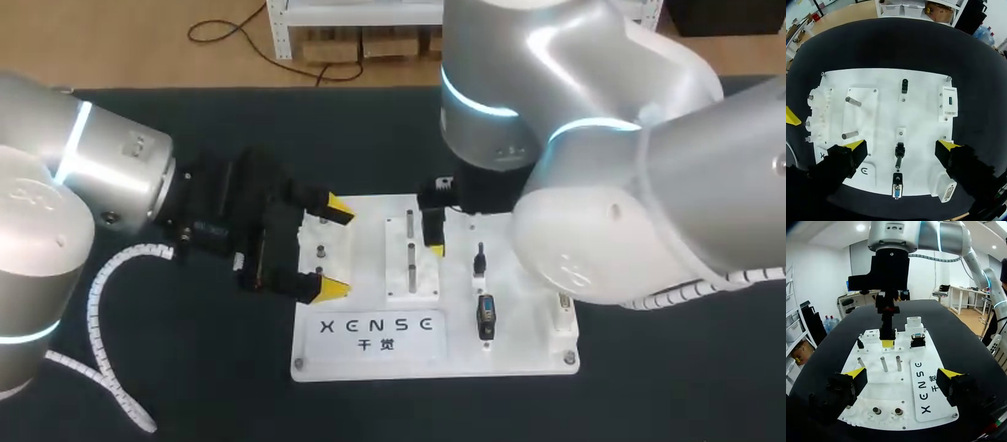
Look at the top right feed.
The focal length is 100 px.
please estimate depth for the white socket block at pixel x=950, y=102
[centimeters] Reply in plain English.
In camera coordinates, the white socket block at pixel x=950, y=102 has a depth of 14 centimeters.
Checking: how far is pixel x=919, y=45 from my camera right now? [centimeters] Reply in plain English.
Relative to the camera, pixel x=919, y=45 sits at a depth of 18 centimeters.
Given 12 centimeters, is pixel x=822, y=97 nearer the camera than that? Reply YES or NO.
NO
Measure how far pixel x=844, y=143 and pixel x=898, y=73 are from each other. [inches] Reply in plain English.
The real-world distance between pixel x=844, y=143 and pixel x=898, y=73 is approximately 7 inches.
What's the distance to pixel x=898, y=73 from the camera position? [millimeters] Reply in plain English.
Pixel x=898, y=73 lies at roughly 172 millimeters from the camera.
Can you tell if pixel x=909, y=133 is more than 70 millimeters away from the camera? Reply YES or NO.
YES
